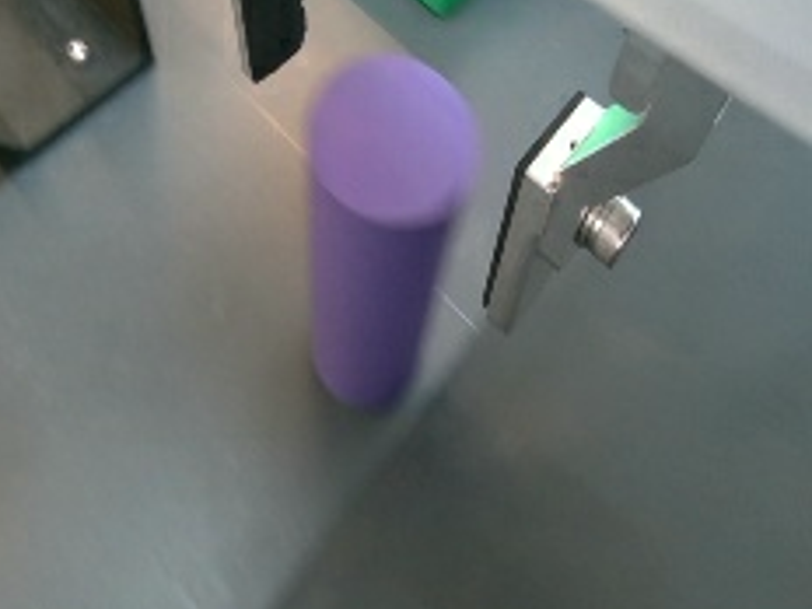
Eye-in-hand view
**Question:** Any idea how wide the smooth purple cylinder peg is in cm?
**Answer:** 4.1 centimetres

